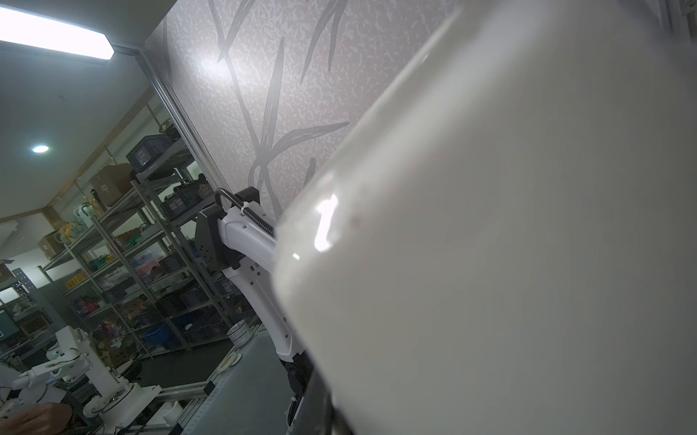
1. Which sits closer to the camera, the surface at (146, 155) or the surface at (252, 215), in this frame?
the surface at (252, 215)
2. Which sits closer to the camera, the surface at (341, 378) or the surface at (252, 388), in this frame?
the surface at (341, 378)
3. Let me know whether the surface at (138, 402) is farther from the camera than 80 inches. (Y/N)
N
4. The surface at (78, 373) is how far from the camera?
approximately 29.9 inches
